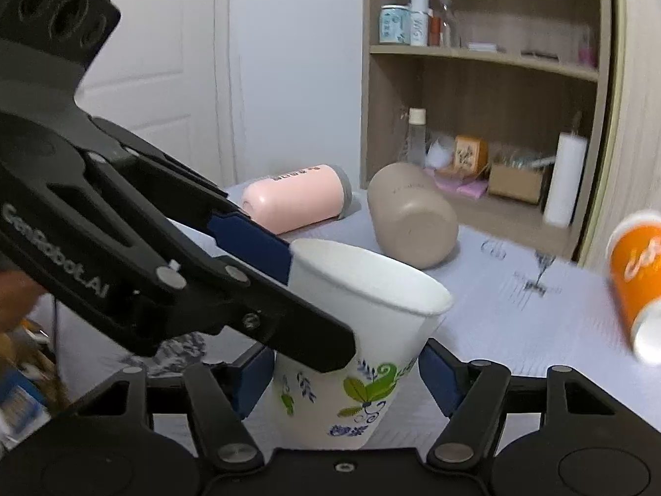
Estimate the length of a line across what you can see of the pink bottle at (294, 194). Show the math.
Real size ≈ 5.9 cm
Edge pixels: (289, 173), (303, 226)
Apparent size = sqrt((303 - 289)^2 + (226 - 173)^2) = 55 px
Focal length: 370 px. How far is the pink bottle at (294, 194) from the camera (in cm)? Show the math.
Distance from the camera = focal length * real size / apparent size = 370 * 5.9 / 55 = 39.7 cm
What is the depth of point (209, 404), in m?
0.071
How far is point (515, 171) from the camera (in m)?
0.703
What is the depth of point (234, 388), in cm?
9.5
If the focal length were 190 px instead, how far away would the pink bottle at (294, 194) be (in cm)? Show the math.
Distance from the camera = focal length * real size / apparent size = 190 * 5.9 / 55 = 20.4 cm
